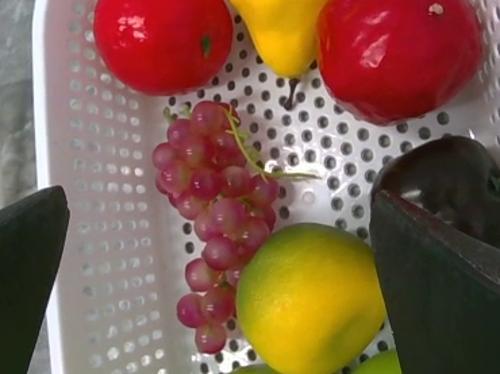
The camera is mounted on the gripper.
> which direction does the dark plum need to be dragged to reach the red apple, right or left?
Left.
> To bring the yellow citrus to the dark plum, should the robot move it toward the left or the right side of the image?
Right.
> Does the yellow citrus come in wider than 30 millimetres? Yes or no?
Yes.
